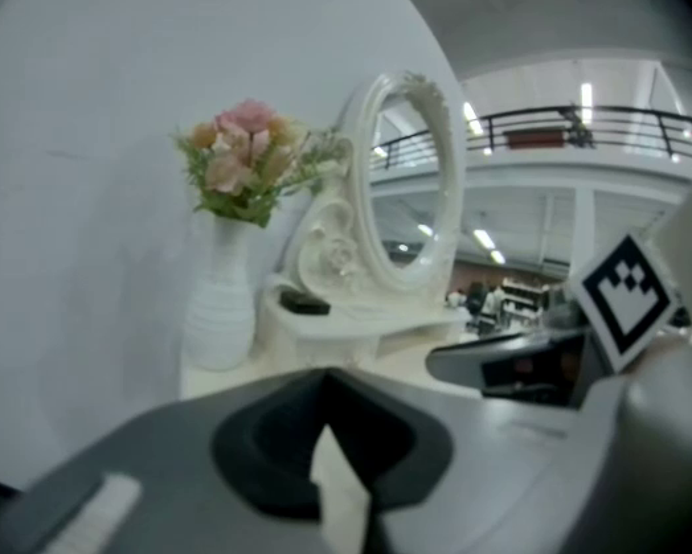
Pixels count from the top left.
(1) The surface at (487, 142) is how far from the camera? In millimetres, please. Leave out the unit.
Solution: 2397
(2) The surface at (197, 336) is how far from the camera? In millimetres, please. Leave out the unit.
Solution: 198
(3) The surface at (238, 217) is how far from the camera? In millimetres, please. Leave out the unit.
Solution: 205
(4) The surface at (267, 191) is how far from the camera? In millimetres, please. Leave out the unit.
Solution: 198
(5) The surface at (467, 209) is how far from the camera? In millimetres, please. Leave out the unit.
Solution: 3429
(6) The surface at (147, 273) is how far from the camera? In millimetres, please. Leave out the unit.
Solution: 211
